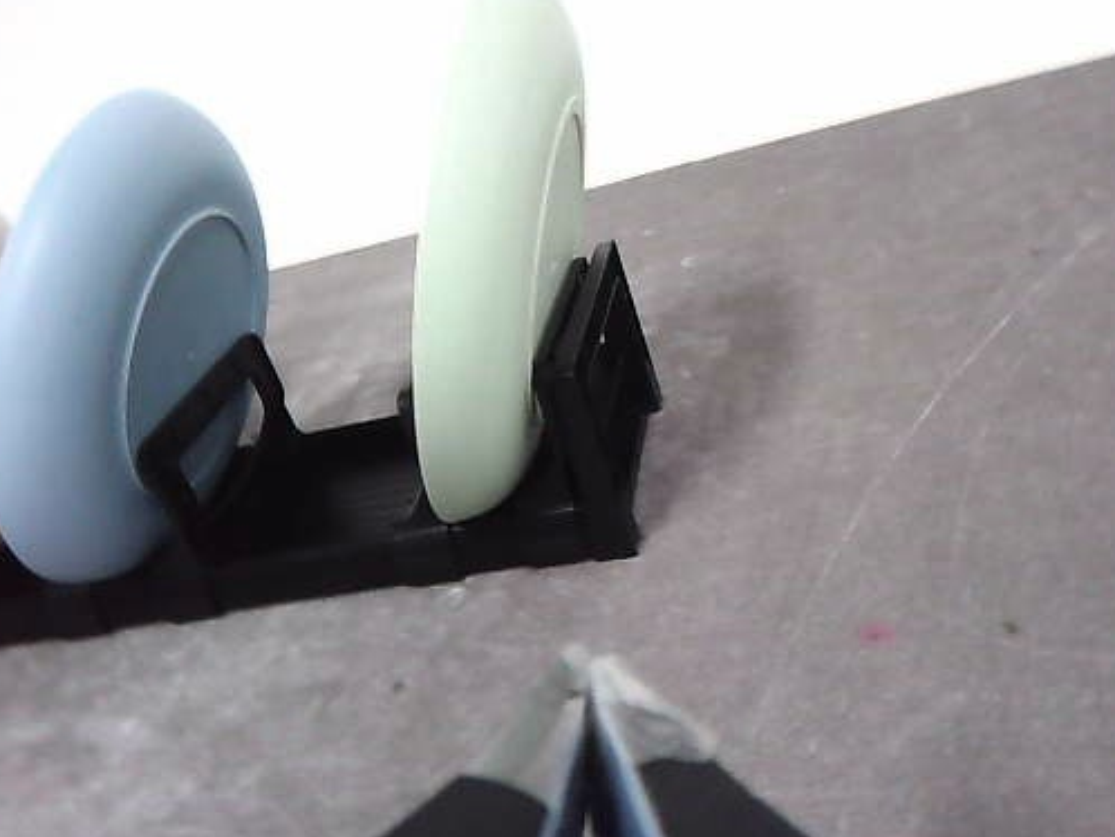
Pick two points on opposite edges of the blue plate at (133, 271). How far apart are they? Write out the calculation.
Real span ≈ 17.8 cm
Edge pixels: (11, 549), (210, 123)
Span in the image = √((210 - 11)² + (549 - 123)²) = 470 px
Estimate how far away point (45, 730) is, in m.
0.383
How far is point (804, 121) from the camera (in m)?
0.717
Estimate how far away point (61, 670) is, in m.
0.416
